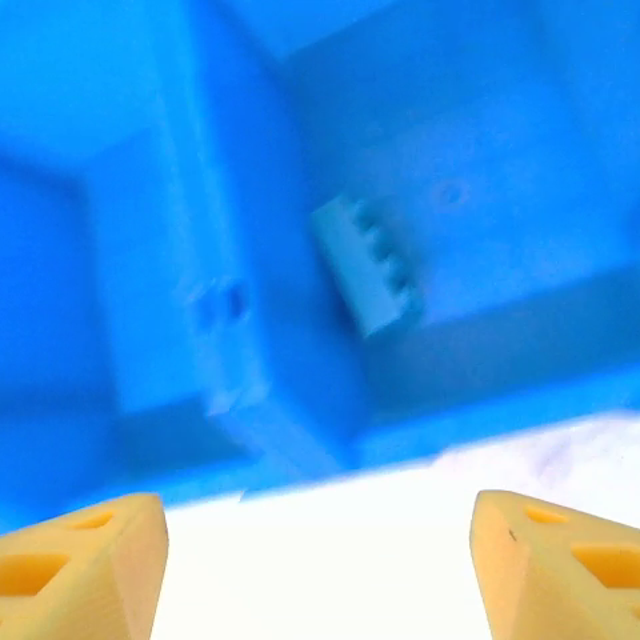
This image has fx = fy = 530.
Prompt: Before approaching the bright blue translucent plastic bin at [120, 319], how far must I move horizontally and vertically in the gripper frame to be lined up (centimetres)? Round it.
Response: 12 cm left, 7 cm down

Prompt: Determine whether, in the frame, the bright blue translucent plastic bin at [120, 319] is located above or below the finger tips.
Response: above

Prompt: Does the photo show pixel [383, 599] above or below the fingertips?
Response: below

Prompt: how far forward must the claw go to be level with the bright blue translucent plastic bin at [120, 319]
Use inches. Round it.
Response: 9 in

